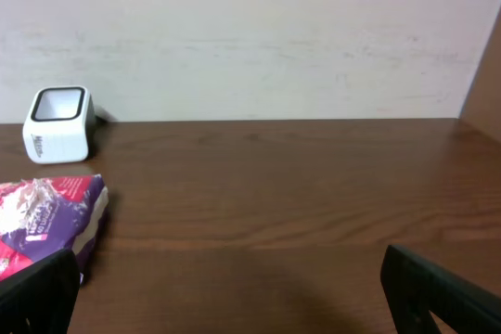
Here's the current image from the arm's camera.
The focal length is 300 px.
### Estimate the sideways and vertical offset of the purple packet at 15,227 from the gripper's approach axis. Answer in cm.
18.0 cm to the left, then 8.2 cm down.

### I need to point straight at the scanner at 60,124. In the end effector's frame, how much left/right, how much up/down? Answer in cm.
24.1 cm to the left, then 5.5 cm down.

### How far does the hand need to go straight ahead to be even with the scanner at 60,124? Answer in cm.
About 34.6 cm.

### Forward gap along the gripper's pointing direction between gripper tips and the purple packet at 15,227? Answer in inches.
About 5.4 in.

